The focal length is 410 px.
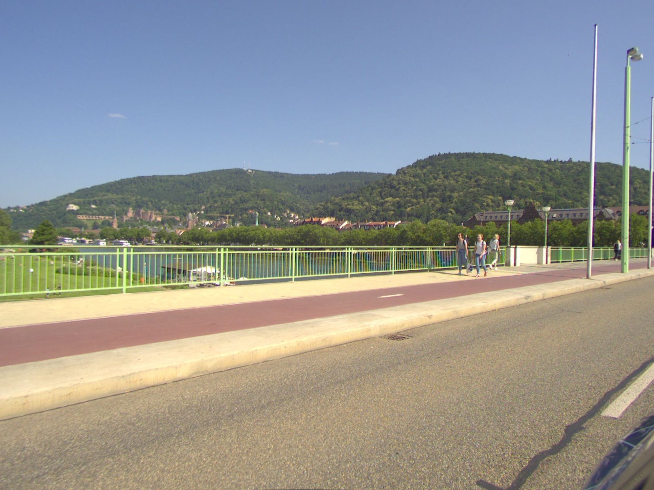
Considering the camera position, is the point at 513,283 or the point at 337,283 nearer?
the point at 337,283

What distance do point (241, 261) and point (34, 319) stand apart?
5.45 meters

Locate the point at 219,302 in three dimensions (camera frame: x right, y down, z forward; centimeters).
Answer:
(-218, 112, 808)

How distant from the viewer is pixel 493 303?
31.6ft

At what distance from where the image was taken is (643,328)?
766 cm

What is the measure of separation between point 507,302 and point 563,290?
3928 millimetres

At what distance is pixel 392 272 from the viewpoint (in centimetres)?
1554

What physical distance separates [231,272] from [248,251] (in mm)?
740

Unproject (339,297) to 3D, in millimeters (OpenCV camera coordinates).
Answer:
(265, 1141, 9290)

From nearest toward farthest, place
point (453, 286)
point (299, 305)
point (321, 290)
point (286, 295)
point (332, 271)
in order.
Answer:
point (299, 305), point (286, 295), point (321, 290), point (453, 286), point (332, 271)

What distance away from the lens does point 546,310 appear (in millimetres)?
9555

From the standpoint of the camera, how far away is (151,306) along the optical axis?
24.5 ft

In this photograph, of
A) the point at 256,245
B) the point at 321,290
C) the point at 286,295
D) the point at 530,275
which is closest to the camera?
the point at 286,295

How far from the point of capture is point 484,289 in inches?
457

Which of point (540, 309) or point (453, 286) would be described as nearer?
point (540, 309)

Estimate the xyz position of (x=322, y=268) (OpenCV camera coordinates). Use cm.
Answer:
(-16, 73, 1296)

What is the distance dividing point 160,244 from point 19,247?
108 inches

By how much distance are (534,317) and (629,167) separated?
1717 centimetres

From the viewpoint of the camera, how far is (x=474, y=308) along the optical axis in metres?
8.97

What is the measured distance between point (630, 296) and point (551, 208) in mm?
14768

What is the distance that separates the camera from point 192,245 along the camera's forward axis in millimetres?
9975

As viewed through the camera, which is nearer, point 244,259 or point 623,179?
point 244,259

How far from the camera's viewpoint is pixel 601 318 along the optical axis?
8.59m
